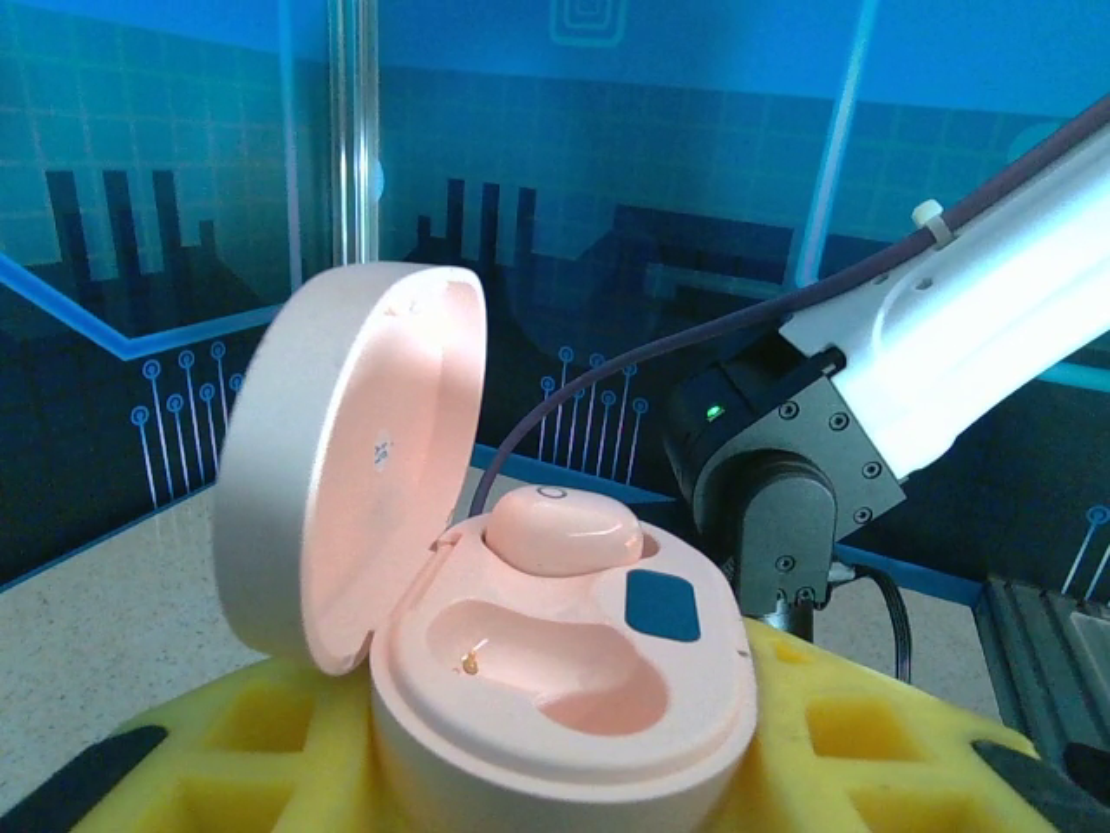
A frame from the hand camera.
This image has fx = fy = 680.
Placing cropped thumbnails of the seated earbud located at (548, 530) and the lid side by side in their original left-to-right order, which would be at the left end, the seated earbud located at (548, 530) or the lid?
the lid

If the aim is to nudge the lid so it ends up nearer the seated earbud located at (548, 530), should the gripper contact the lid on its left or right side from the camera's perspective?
left

